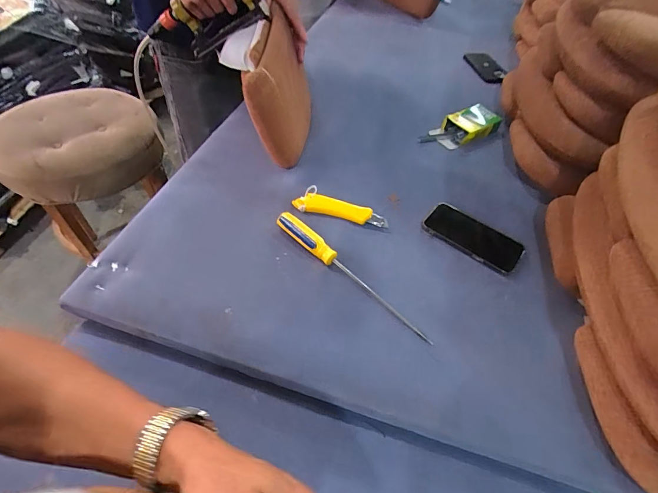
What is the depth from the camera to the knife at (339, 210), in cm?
59.6
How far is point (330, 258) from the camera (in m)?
0.50
